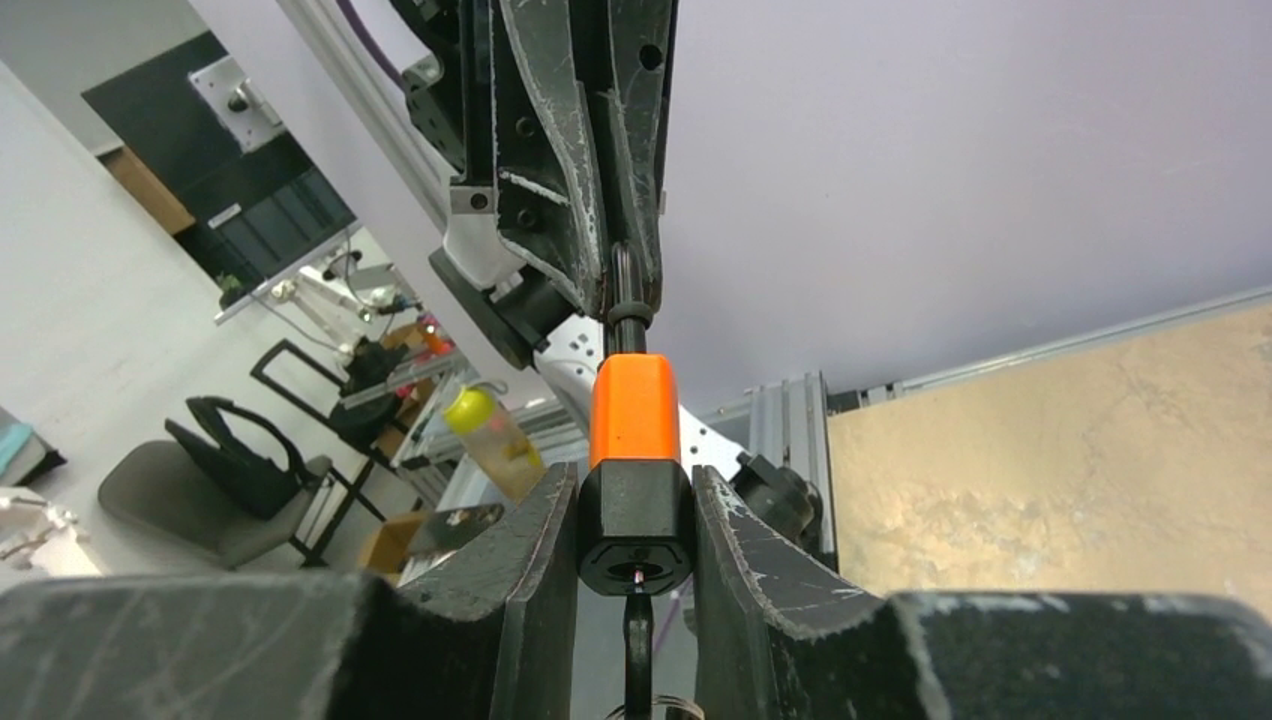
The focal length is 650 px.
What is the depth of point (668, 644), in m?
0.606
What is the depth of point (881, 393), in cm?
76.8
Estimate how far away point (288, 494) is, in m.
2.241
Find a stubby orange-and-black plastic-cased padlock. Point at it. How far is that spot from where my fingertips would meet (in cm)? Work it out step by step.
Where the fingertips would meet: pixel (639, 484), depth ≈ 14.8 cm
Stubby orange-and-black plastic-cased padlock: pixel (638, 531), depth ≈ 11.7 cm
Forward = object depth − fingertip depth = 11.7 − 14.8 = -3.1 cm
Right of the fingertips ≈ 0.0 cm
Down from the fingertips ≈ 0.3 cm
Straight-line distance = √(forward² + right² + down²) = √((-3.1)² + 0.0² + 0.3²) = 3.1 cm
